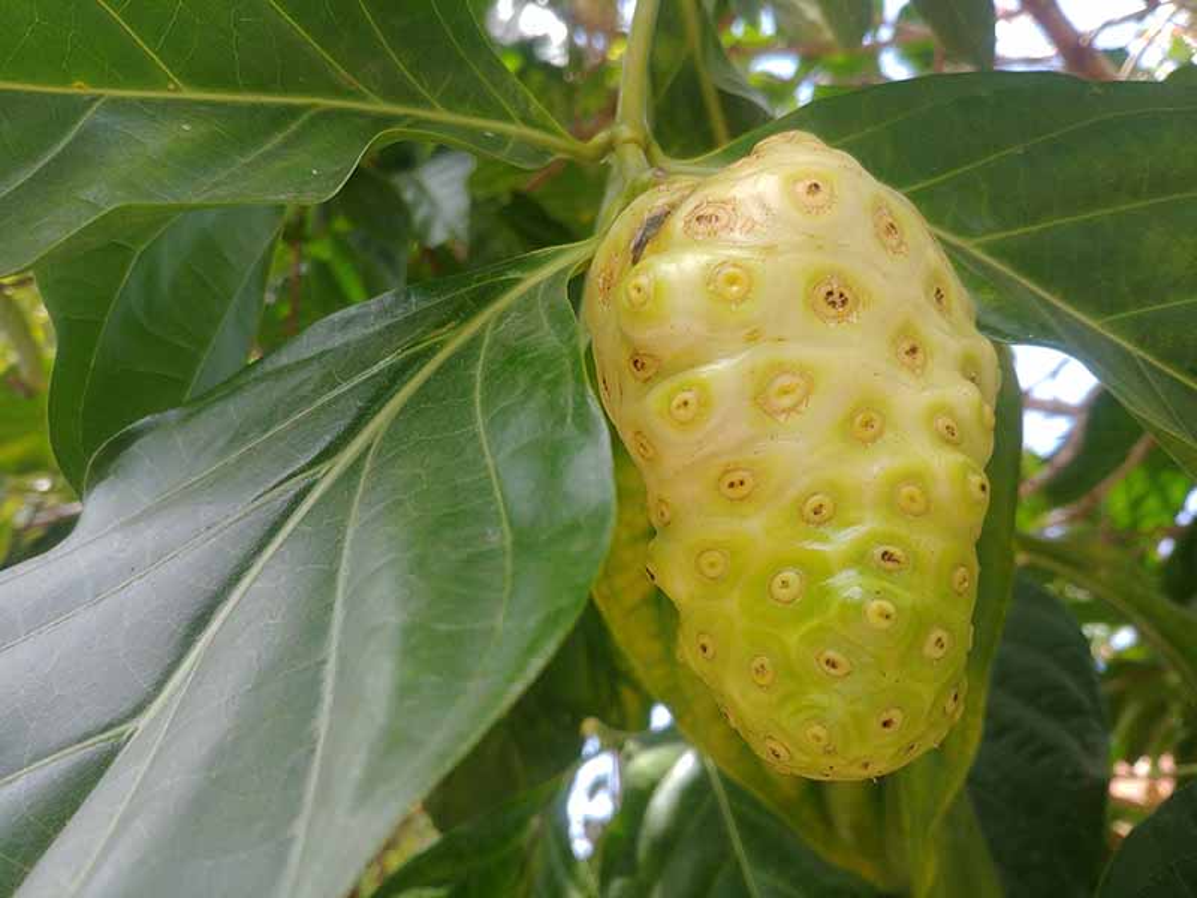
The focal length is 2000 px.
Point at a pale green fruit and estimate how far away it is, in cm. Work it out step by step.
Position in the image: (805, 448)
Edges: (747, 160), (868, 776)
Size in the image = √((868 - 747)² + (776 - 160)²) = 628 px
Real size ≈ 9.5 cm
Distance from the camera = focal length × real size / size in the image = 2000 × 9.5 / 628 = 30.3 cm
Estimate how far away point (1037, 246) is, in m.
0.369
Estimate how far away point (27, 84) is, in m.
0.351
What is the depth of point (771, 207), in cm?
31.6
